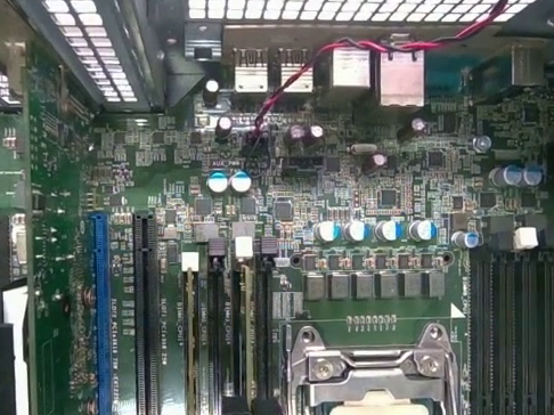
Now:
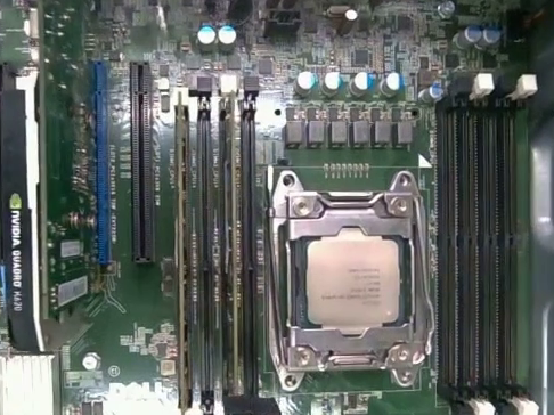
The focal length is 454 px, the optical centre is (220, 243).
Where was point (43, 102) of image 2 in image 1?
[34, 339]
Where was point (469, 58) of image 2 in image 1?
[506, 196]
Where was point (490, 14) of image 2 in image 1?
[529, 147]
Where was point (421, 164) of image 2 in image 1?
[453, 314]
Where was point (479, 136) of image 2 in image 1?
[517, 283]
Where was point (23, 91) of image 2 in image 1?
[11, 326]
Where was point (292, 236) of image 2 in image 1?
[312, 402]
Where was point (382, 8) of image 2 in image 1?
[411, 143]
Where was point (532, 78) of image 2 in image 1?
out of view
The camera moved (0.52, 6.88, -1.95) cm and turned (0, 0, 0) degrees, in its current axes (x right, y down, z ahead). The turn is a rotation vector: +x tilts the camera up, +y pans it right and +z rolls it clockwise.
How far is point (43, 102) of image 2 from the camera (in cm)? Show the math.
Match in image 1: (34, 339)
Lens distortion: small
Corrected for the turn = (34, 339) rotated by (0, 0, 0) degrees = (34, 339)
Parallax in y = 339 - 102 = 237 px
Pixels from centre = 339 - 243 = 96 px
Depth = (focal length * move down - pixels from centre * move ahead) / parallax = (454 * 6.88 - 96 * (-1.95)) / 237 = (3123.52 - (-187.2)) / 237 = 3310.72 / 237 = 14.0 cm
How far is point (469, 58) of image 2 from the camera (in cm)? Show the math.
Match in image 1: (506, 196)
Lens distortion: small
Corrected for the turn = (506, 196) rotated by (0, 0, 0) degrees = (506, 196)
Parallax in y = 196 - 58 = 138 px
Pixels from centre = 196 - 243 = -47 px
Depth = (focal length * move down - pixels from centre * move ahead) / parallax = (454 * 6.88 - (-47) * (-1.95)) / 138 = (3123.52 - 91.65) / 138 = 3031.87 / 138 = 22.0 cm
